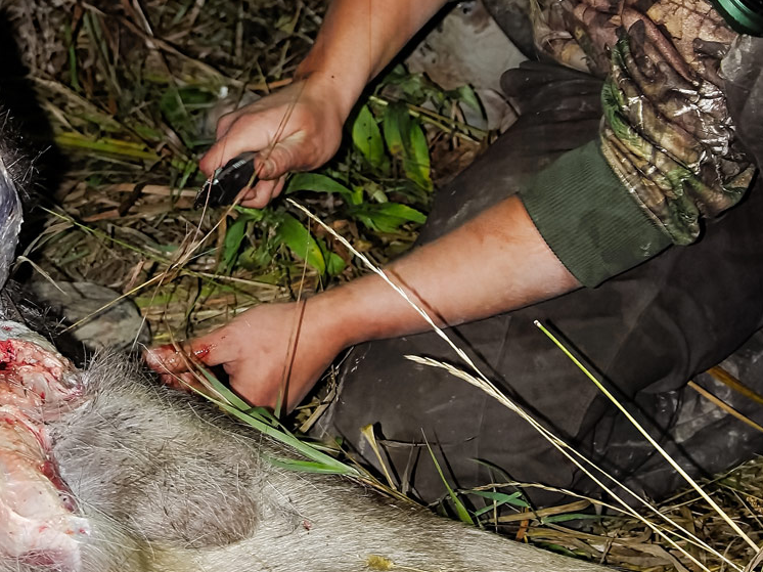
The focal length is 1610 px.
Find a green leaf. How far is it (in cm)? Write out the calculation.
Pixel: (270, 430)
Edges: (205, 381), (359, 477)
Span in pixels = sqrt((359 - 205)^2 + (477 - 381)^2) = 181 px
Physical span ≈ 15.0 cm
Depth = focal length * physical span / span in pixels = 1610 * 15.0 / 181 = 133.4 cm
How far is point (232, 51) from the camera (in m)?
1.828
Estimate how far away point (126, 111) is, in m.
1.790
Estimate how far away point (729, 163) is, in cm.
130.1
